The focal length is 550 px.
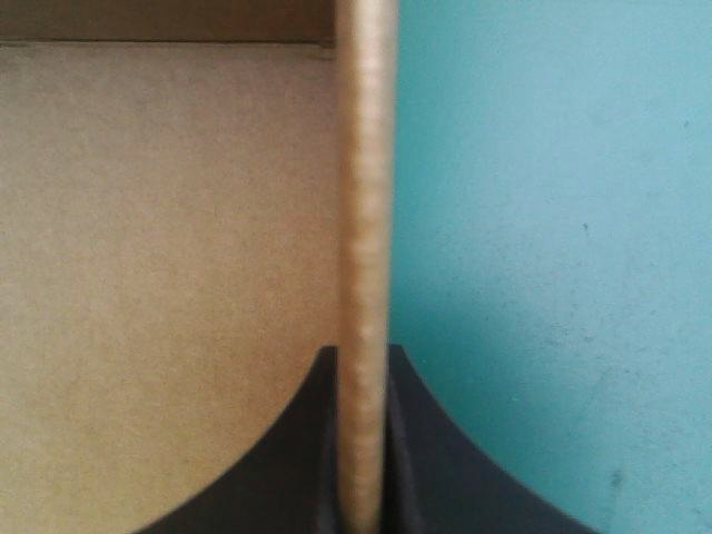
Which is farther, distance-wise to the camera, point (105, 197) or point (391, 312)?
point (391, 312)

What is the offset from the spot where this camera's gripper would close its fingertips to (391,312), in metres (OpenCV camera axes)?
(0.023, 0.016, 0.249)

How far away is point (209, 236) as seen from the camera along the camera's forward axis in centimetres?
17.0

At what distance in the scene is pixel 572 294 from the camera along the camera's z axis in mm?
338

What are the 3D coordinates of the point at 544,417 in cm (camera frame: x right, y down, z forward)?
(11.2, 10.4, 32.6)

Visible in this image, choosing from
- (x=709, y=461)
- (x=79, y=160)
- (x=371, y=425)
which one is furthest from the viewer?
(x=709, y=461)

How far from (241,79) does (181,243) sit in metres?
0.053

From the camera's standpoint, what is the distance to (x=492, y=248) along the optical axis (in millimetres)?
360

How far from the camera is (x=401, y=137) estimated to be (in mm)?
400

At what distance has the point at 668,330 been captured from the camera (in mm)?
318

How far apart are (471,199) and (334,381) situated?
289 millimetres

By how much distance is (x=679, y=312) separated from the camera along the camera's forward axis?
31.8cm

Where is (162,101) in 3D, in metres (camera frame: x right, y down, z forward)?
(-0.058, -0.042, 0.166)

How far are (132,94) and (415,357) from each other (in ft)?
0.821

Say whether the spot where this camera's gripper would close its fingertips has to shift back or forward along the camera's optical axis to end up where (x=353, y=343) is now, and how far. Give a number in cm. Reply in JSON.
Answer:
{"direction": "back", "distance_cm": 4.6}

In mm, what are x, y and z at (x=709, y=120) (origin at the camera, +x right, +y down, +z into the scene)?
(216, -73, 338)

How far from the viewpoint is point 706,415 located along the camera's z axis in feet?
0.990

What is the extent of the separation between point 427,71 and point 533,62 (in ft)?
0.241

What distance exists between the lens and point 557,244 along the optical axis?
13.70 inches

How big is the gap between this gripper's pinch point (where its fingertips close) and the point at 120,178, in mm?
101

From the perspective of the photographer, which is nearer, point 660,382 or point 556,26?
point 660,382

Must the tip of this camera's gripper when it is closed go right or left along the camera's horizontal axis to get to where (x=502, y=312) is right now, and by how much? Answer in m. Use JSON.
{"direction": "right", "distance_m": 0.092}

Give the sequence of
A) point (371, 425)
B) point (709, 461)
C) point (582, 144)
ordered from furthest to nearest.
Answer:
point (582, 144) > point (709, 461) > point (371, 425)

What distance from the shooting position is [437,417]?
0.292 feet

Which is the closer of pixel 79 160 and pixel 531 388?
pixel 79 160

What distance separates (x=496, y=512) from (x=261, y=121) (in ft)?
0.427
